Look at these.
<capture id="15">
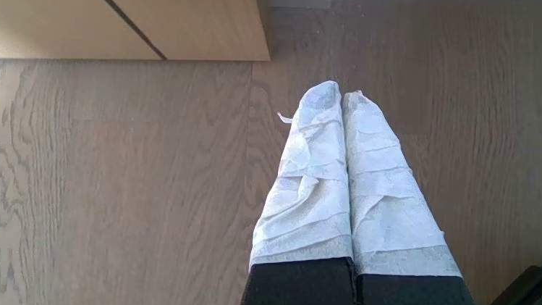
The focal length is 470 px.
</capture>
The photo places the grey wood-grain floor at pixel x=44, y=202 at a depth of 73.3 cm.
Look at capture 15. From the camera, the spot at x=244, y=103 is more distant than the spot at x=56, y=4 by 20.7 cm.
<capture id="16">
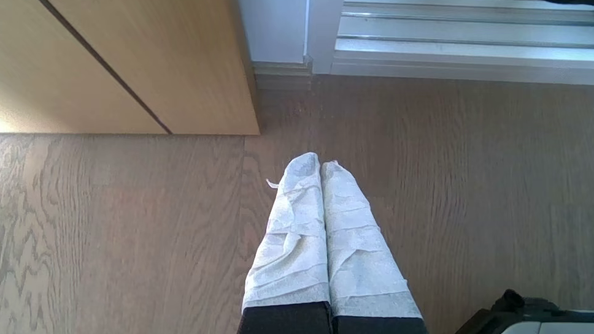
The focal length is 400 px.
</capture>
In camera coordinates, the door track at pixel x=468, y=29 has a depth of 73.4 cm.
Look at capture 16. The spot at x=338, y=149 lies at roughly 75.7 cm from the camera.
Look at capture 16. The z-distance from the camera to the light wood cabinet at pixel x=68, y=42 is 42.2 cm.
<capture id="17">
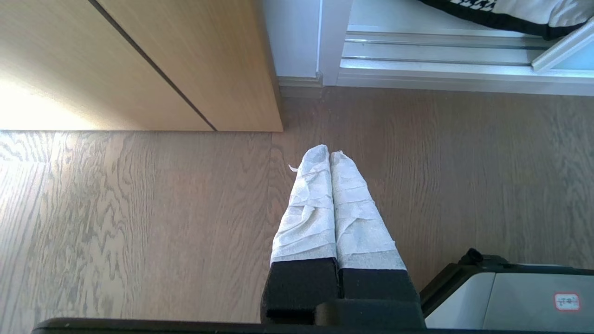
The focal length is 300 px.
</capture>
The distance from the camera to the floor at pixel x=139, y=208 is 71.9 cm.
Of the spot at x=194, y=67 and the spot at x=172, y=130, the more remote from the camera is the spot at x=172, y=130.
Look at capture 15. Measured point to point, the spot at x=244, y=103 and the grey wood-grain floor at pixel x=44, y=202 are 33.7 cm apart.
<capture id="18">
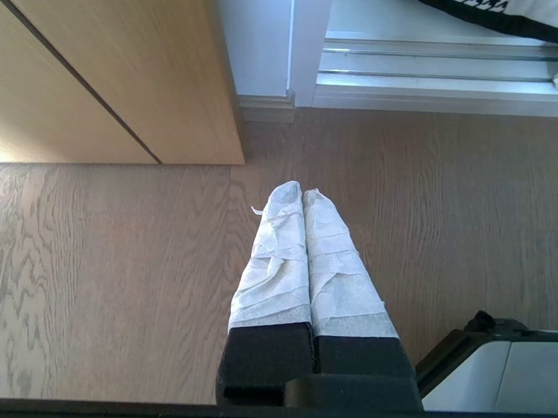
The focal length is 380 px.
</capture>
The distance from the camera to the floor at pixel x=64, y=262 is 69.8 cm.
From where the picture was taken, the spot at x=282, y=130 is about 77.3 cm away.
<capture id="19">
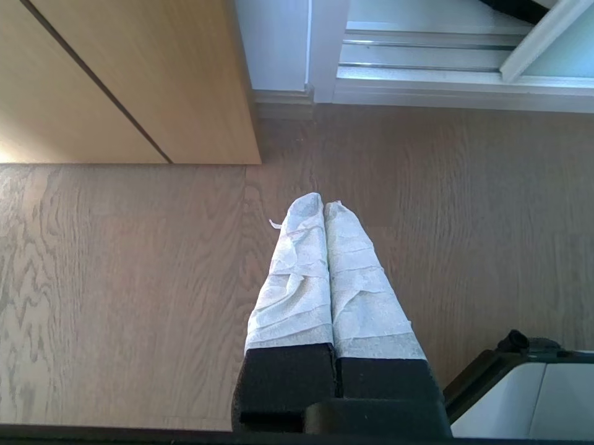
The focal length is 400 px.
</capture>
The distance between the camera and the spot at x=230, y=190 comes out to 74.4 cm.
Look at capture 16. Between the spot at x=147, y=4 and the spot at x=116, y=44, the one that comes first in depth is the spot at x=147, y=4.
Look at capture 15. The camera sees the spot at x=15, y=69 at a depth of 75.5 cm.
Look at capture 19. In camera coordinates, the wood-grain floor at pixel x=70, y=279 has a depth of 69.7 cm.
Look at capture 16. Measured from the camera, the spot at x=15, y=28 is 39.7 cm away.
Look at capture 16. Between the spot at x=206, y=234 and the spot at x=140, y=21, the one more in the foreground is the spot at x=140, y=21.
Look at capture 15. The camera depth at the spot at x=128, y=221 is 72.3 cm.
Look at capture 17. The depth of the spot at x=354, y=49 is 71.4 cm.
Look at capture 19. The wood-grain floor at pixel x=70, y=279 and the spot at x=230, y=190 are 32.4 cm apart.
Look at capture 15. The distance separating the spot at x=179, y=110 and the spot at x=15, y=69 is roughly 27.0 cm.
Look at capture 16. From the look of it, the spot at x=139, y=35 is 41.0 cm from the camera.
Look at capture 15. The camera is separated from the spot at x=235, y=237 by 71.4 cm.
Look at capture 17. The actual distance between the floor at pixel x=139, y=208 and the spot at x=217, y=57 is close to 47.3 cm.
